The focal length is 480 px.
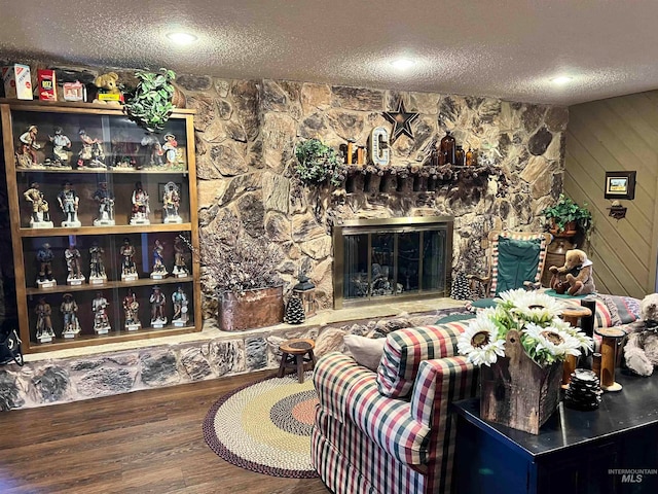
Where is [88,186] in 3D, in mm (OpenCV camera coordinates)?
(-1874, -469, 3744)

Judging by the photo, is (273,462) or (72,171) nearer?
(273,462)

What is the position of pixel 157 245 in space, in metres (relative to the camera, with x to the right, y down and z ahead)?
(-1.42, -0.01, 3.97)

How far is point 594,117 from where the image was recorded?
511 centimetres

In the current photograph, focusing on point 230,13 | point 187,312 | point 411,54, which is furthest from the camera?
point 187,312

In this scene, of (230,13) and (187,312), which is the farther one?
(187,312)

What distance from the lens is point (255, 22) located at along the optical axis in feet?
8.57

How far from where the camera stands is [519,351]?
61.4 inches

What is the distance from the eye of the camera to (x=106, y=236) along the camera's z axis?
379cm

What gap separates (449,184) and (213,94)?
249cm

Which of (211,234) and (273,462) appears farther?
(211,234)

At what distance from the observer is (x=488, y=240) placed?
506cm

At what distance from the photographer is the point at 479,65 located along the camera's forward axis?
3.58 metres

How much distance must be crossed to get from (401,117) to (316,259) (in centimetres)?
161

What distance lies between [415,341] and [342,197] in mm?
2745

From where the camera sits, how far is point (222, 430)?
9.83 ft

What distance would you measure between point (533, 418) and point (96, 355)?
3.06m

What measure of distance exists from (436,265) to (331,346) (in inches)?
62.1

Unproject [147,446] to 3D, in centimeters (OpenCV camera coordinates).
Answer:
(-107, 118, 284)

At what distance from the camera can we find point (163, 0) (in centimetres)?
231

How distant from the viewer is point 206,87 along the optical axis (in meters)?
4.05

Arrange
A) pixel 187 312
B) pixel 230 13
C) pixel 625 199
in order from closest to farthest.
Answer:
pixel 230 13 → pixel 187 312 → pixel 625 199

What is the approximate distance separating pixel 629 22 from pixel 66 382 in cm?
424
